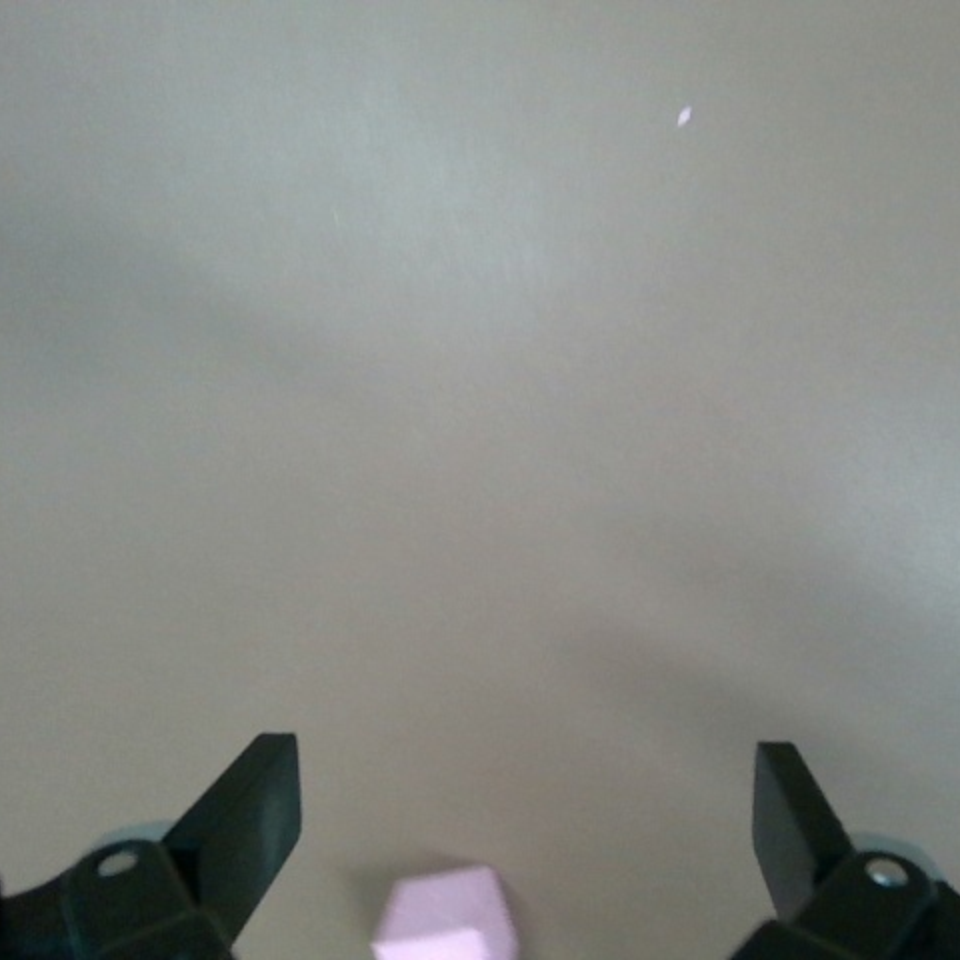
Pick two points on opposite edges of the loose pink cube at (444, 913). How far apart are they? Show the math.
Physical span ≈ 8.0 cm
Edge pixels: (385, 913), (511, 913)
Span in pixels = 511 - 385 = 126 px
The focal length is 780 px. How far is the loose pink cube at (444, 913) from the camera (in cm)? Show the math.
Distance = focal length × physical span / span in pixels = 780 × 8.0 / 126 = 49.5 cm
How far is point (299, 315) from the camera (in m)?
0.458
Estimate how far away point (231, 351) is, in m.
0.463
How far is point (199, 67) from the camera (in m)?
0.439
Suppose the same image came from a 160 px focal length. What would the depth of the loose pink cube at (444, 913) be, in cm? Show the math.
Distance = focal length × physical span / span in pixels = 160 × 8.0 / 126 = 10.2 cm
